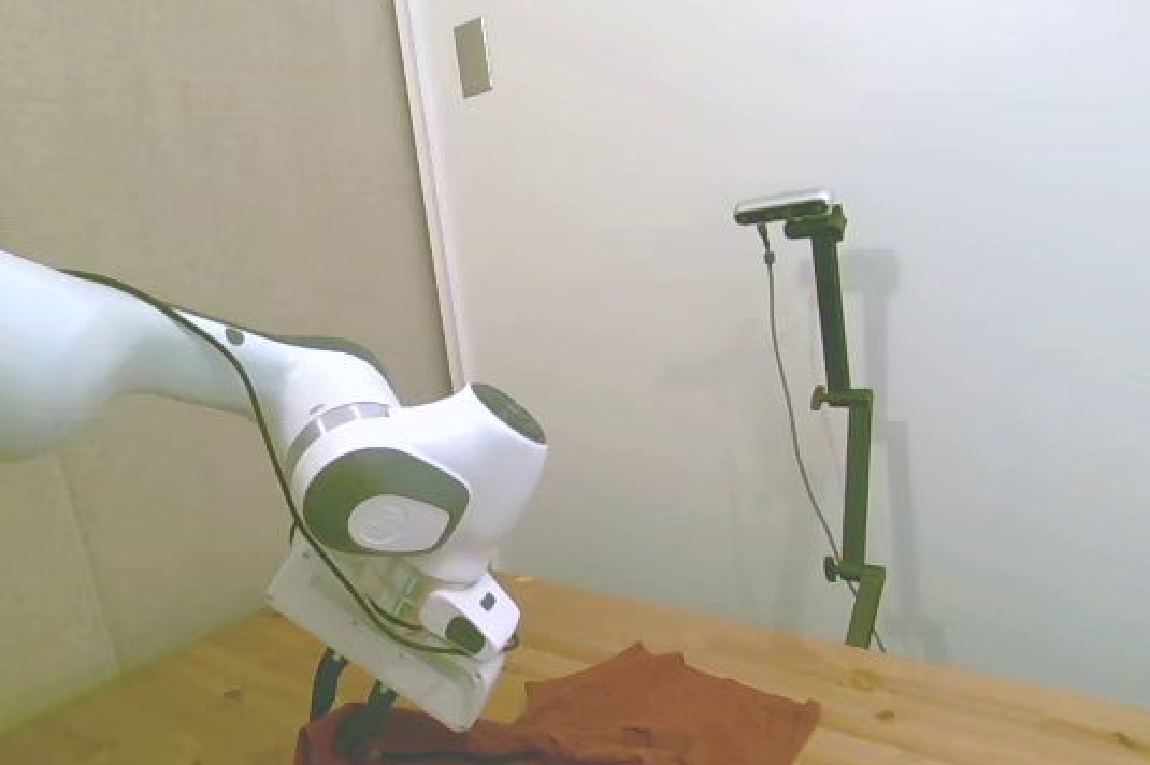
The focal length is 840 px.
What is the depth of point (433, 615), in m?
0.623
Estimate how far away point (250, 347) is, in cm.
57.7
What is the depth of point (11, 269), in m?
0.408
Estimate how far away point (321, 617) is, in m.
0.676
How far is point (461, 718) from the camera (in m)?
0.663
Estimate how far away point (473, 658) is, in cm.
63.7
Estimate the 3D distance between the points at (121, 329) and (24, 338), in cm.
7.1
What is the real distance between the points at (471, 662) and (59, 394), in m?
0.349
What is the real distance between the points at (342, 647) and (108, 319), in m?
0.333
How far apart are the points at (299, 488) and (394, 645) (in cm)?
18.5
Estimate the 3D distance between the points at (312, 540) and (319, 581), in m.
0.034
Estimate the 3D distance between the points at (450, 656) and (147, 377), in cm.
30.0
